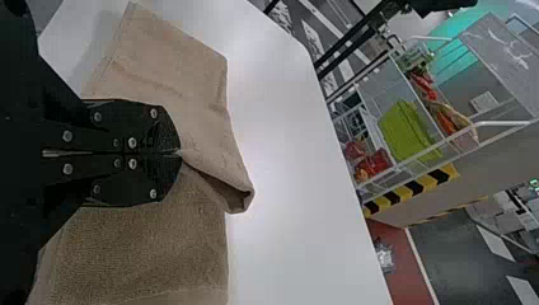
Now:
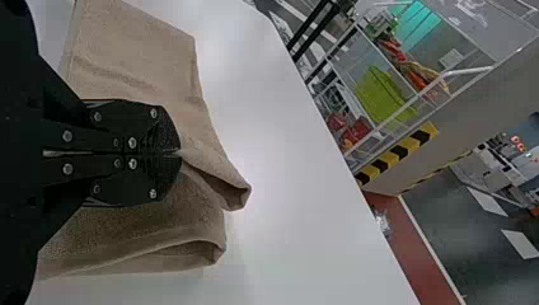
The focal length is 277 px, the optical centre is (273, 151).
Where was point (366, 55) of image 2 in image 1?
[396, 84]
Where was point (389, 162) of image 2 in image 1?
[402, 195]
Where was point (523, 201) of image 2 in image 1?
[533, 247]
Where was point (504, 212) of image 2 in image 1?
[511, 257]
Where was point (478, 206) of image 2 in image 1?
[486, 248]
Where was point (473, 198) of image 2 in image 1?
[482, 239]
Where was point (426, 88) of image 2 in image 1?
[455, 134]
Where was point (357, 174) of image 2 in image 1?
[367, 202]
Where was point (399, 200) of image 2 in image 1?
[406, 233]
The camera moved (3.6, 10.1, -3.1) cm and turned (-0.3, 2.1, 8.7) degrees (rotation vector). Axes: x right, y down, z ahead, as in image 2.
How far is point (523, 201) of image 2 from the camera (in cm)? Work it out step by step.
Same point in image 1: (533, 247)
Lens distortion: small
Without the rotation = (533, 247) rotated by (0.3, -2.1, -8.7) degrees = (525, 204)
Shift in y = 204 - 201 = 3 px, too small to triangulate
Estimated depth ≈ 817.3 cm
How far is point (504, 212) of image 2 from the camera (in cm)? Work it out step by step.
Same point in image 1: (511, 257)
Lens distortion: small
Without the rotation = (511, 257) rotated by (0.3, -2.1, -8.7) degrees = (506, 217)
Shift in y = 217 - 212 = 5 px, too small to triangulate
Estimated depth ≈ 633.1 cm
